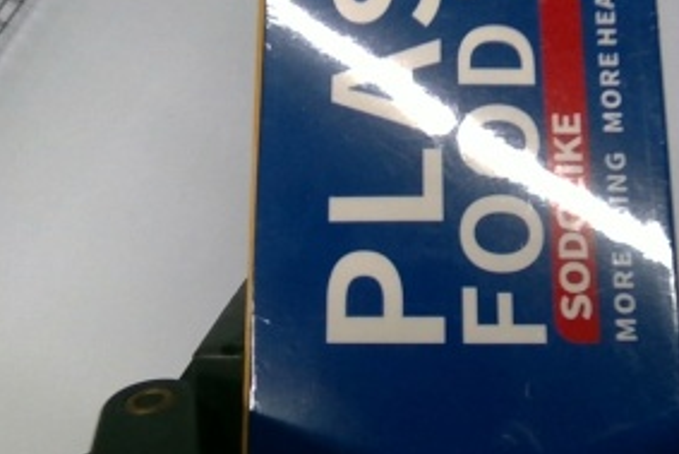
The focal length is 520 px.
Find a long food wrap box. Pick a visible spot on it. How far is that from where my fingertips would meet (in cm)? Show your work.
Where the fingertips would meet: pixel (429, 292), depth: about 11.2 cm
Long food wrap box: pixel (469, 423), depth: about 7.0 cm
Forward = object depth - fingertip depth = 7.0 - 11.2 = -4.2 cm
Right of the fingertips: about 0.2 cm
Down from the fingertips: about 1.5 cm
Total distance = sqrt(forward^2 + right^2 + down^2) = sqrt((-4.2)^2 + 0.2^2 + 1.5^2) = 4.5 cm
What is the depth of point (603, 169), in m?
0.075
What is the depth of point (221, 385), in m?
0.078
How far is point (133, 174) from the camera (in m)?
0.241
